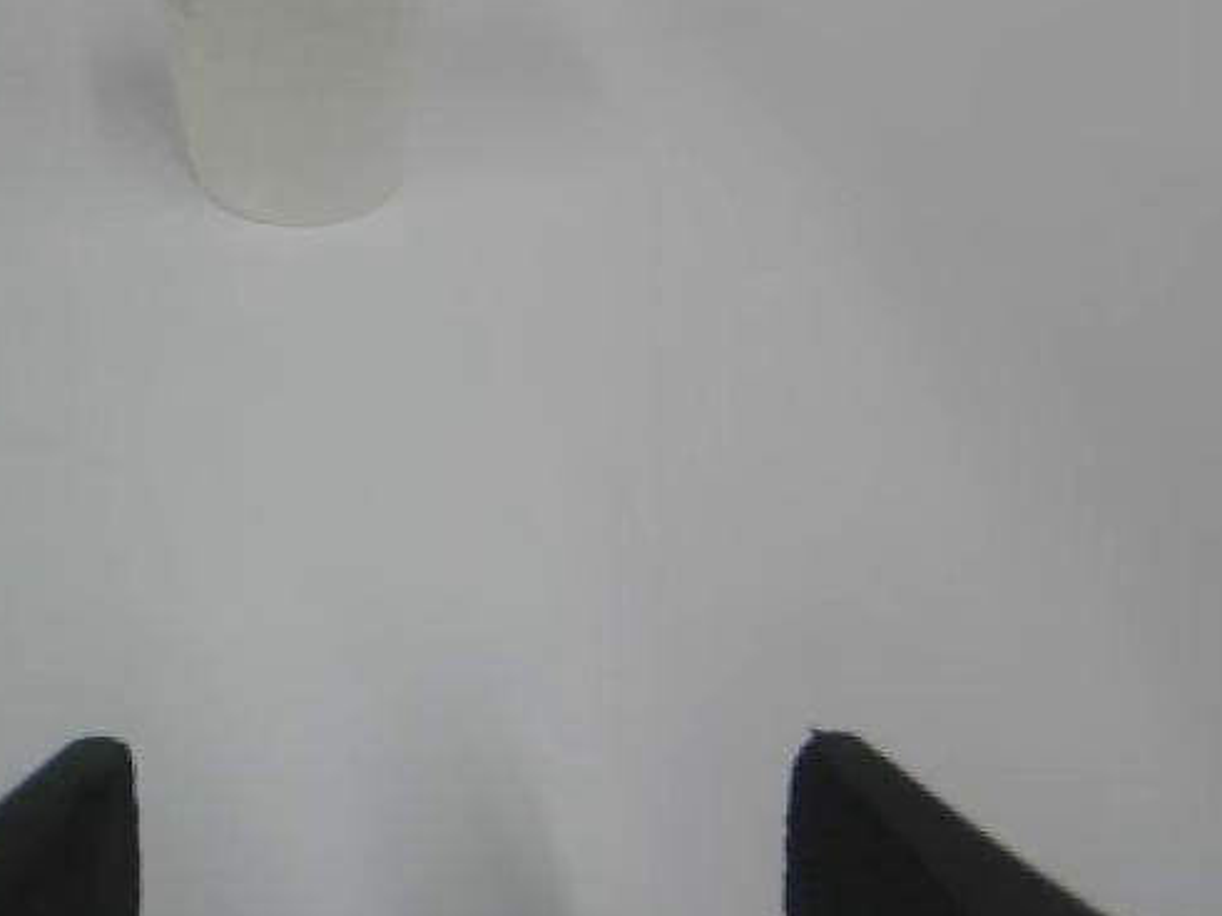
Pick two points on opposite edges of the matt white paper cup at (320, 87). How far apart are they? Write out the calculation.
Real span ≈ 5.1 cm
Endpoints: (177, 87), (411, 87)
Apparent span = 411 - 177 = 234 px
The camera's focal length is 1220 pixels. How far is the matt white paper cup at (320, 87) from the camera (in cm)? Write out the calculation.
Distance from the camera = focal length × real span / apparent span = 1220 × 5.1 / 234 = 26.6 cm
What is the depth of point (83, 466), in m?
0.24
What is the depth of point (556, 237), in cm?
29.1
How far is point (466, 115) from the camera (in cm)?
32.4
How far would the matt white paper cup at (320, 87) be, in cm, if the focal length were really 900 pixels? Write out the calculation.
Distance from the camera = focal length × real span / apparent span = 900 × 5.1 / 234 = 19.6 cm
